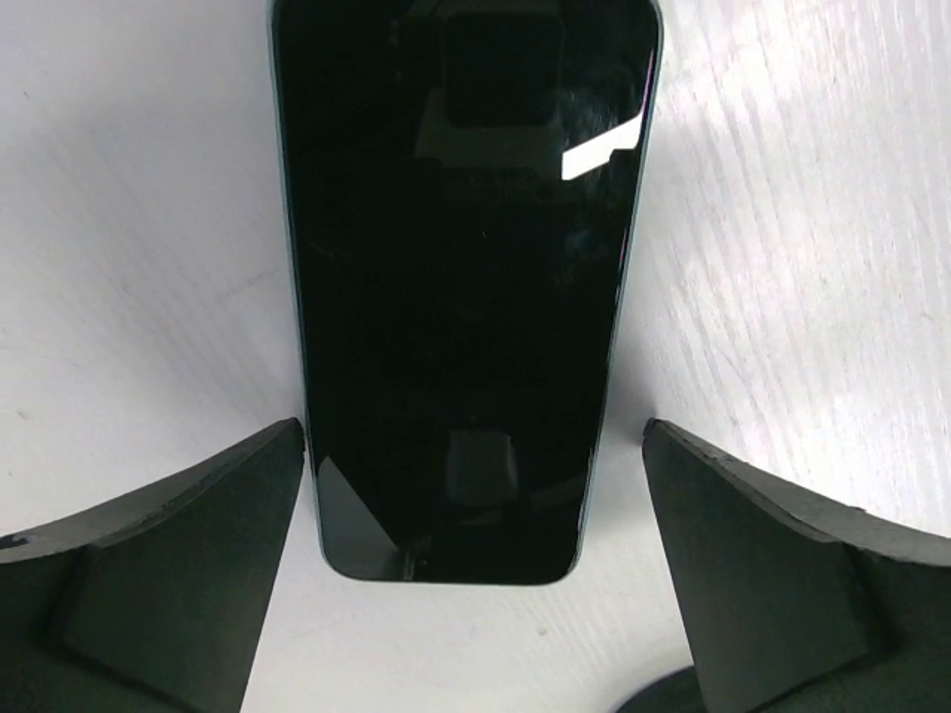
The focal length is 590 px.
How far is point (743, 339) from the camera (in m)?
0.135
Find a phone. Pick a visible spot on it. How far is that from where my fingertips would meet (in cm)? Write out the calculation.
Where the fingertips would meet: at (472, 433), depth ≈ 14.9 cm
Phone: at (464, 137), depth ≈ 10.9 cm
Ahead = object depth - fingertip depth = 10.9 - 14.9 = -4.0 cm
Right of the fingertips ≈ -0.1 cm
Down from the fingertips ≈ -6.0 cm
Straight-line distance = √(ahead² + right² + down²) = √((-4.0)² + (-0.1)² + (-6.0)²) = 7.2 cm
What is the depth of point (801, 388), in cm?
14.1
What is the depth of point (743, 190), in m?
0.119
